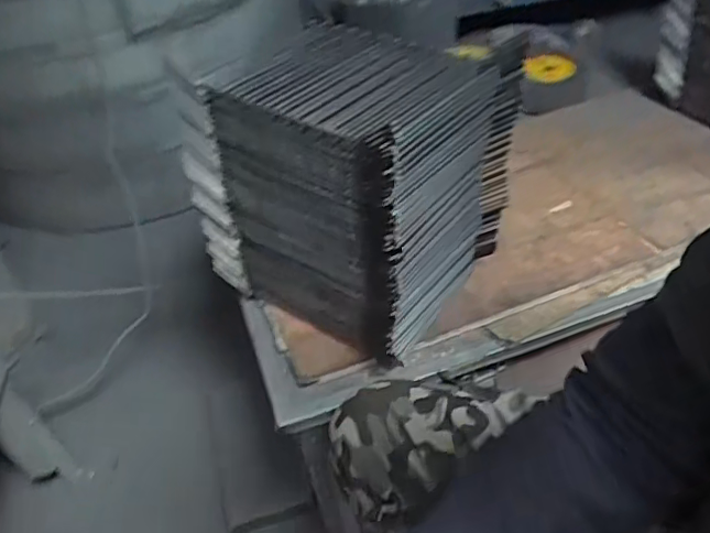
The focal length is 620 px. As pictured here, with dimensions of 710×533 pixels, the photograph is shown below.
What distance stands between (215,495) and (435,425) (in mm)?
769

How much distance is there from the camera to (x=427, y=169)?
1.917 feet

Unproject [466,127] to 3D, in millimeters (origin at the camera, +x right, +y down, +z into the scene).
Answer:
(111, -139, 619)

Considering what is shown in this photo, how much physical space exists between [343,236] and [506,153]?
23.2cm

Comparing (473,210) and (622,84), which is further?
(622,84)

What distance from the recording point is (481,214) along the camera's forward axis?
73.0 cm

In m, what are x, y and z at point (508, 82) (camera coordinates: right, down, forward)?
(0.159, -0.192, 0.644)

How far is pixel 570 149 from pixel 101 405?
0.943m

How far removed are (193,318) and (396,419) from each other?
0.777 meters

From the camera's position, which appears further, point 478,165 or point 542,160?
point 542,160

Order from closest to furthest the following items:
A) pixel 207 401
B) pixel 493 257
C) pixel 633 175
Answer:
1. pixel 493 257
2. pixel 633 175
3. pixel 207 401

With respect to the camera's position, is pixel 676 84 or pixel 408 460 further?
pixel 676 84

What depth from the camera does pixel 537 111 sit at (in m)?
1.076

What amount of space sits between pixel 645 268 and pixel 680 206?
0.137m

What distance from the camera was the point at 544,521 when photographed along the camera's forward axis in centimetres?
39.1

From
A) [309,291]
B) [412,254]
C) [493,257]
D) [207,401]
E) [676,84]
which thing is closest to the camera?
[412,254]

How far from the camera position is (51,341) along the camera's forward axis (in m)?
1.486

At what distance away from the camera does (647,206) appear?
0.894m

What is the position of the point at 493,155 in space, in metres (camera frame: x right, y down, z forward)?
(0.155, -0.123, 0.691)

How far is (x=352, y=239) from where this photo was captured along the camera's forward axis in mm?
594

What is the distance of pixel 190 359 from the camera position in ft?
3.979

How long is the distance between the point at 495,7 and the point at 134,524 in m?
2.305

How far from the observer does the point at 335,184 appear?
568 mm
